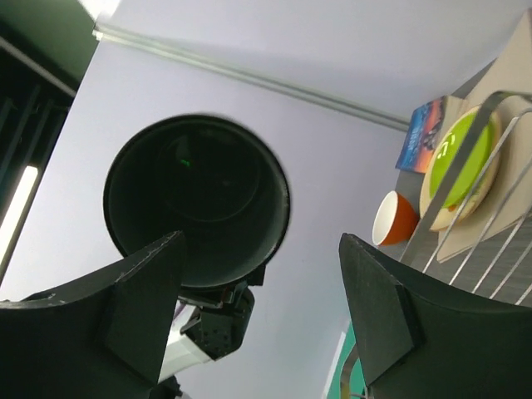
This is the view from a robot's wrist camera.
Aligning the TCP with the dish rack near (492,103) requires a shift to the right.
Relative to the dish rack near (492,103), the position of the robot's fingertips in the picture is lower.
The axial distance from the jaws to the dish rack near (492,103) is 18 cm.
